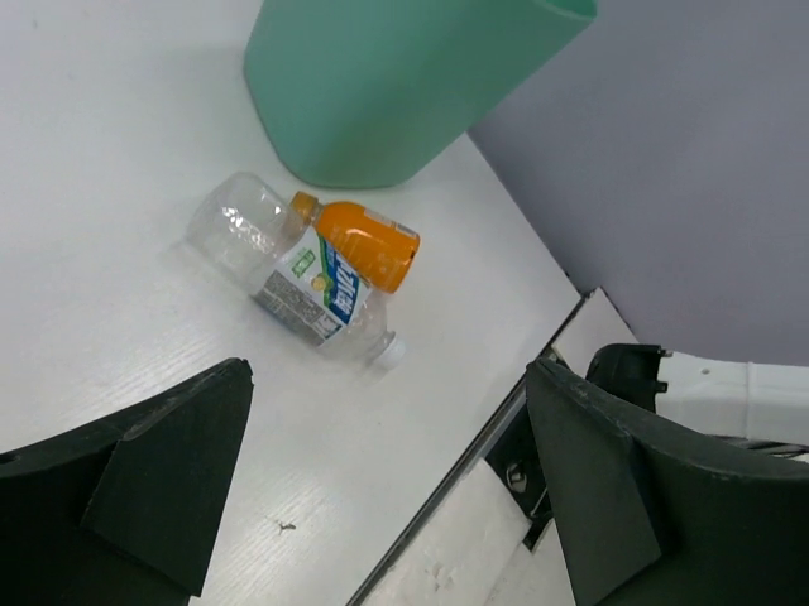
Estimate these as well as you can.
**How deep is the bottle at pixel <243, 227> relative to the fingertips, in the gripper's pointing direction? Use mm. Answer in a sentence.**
The fingertips would draw level with the bottle at pixel <243, 227> after a forward move of 193 mm.

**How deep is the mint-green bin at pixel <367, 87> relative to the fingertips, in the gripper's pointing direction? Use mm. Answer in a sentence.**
The fingertips would draw level with the mint-green bin at pixel <367, 87> after a forward move of 300 mm.

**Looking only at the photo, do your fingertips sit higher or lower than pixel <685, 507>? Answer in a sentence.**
In the photo, the fingertips appear higher than pixel <685, 507>.

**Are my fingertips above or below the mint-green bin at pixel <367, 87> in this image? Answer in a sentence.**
In the image, the fingertips are below the mint-green bin at pixel <367, 87>.

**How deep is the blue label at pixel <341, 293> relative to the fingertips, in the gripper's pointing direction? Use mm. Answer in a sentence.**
The fingertips would draw level with the blue label at pixel <341, 293> after a forward move of 169 mm.

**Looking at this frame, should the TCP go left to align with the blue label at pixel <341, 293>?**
yes

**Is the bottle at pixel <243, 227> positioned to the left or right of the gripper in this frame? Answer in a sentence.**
To center on the bottle at pixel <243, 227>, the arm must translate left.

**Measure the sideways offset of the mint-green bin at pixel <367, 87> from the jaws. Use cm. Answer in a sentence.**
In the left-right direction, the mint-green bin at pixel <367, 87> is displaced from the claw by 2.5 cm to the left.

